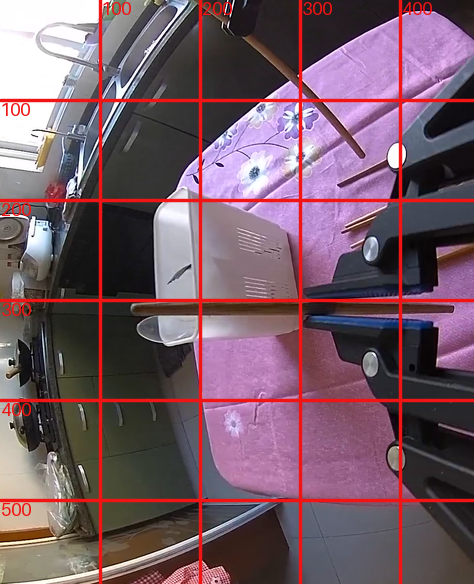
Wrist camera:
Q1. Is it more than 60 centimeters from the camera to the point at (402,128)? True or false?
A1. False

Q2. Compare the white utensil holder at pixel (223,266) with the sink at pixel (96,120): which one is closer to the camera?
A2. white utensil holder

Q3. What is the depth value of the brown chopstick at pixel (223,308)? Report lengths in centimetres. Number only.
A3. 13.1

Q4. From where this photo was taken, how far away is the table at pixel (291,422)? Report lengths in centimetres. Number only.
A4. 34.7

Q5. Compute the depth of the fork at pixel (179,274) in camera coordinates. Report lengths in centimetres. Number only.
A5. 30.1

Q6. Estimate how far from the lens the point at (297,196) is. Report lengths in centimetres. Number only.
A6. 36.9

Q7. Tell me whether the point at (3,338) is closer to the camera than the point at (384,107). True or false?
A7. False

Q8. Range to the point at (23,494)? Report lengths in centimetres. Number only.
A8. 119.6

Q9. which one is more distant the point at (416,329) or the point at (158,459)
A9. point at (158,459)

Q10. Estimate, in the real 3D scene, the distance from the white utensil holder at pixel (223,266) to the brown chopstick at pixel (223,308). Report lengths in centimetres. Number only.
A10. 14.6

